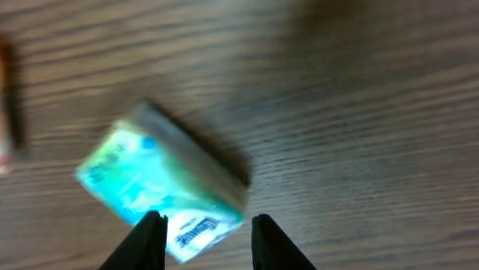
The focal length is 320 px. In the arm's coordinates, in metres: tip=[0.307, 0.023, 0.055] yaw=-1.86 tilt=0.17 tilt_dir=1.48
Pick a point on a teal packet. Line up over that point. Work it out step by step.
Teal packet: pixel (148, 171)
Going straight down, the gripper lands at: (239, 126)
Gap right in the image ≈ -0.037 m
Gap up in the image ≈ -0.012 m
Image right, in the arm's axes = (cos(yaw), sin(yaw)) = (cos(-1.86), sin(-1.86)) = (-0.285, -0.958)
Image up, in the arm's axes = (-sin(yaw), cos(yaw)) = (0.958, -0.285)
Move = gap right * image right + gap up * image up = -0.037 * (-0.285, -0.958) + (-0.012) * (0.958, -0.285) = (-0.001, 0.039) m
New position = tip + move = (0.307, 0.023) + (-0.001, 0.039) = (0.306, 0.062) m
Distance to move = sqrt((-0.001)^2 + 0.039^2) = 0.039 m
Lined up already (within 0.02 m)? 0.039 >= 0.02, so no
